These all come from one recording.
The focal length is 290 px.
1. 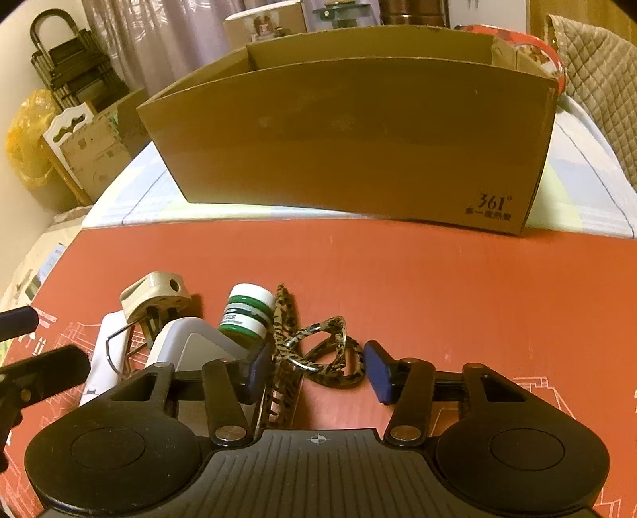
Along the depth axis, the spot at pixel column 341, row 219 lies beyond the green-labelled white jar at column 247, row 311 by 76mm.
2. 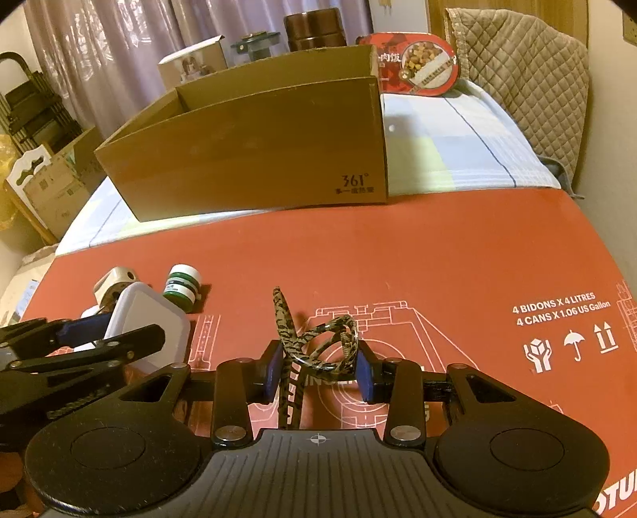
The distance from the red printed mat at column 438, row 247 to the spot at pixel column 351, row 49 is 302mm.
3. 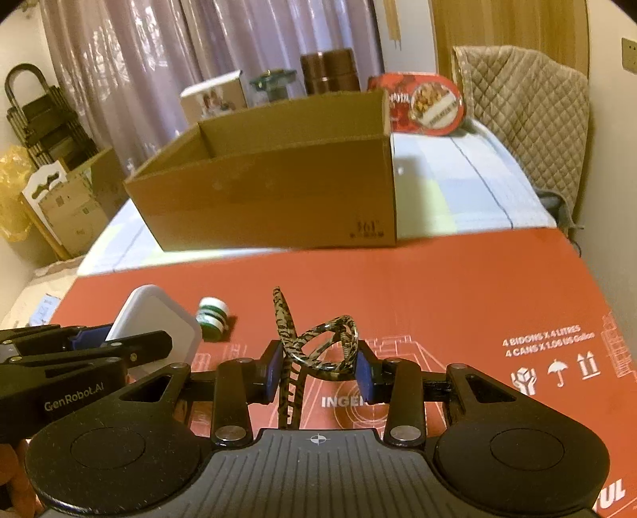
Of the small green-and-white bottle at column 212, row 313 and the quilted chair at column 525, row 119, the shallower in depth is the small green-and-white bottle.
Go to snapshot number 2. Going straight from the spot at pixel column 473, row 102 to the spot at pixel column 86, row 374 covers 615mm.
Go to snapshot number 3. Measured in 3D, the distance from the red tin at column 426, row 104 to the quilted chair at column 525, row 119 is 287mm.
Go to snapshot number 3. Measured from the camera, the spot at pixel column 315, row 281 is 312mm away.
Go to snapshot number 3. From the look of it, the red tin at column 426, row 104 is 484mm from the camera.
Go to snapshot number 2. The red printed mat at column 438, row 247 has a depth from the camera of 238mm.
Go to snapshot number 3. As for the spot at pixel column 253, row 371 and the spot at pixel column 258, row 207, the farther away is the spot at pixel column 258, row 207.
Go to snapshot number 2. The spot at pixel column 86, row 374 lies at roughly 100mm from the camera.
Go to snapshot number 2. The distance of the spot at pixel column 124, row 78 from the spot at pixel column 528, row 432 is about 1884mm.
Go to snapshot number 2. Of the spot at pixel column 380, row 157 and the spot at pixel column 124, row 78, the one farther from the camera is the spot at pixel column 124, row 78.
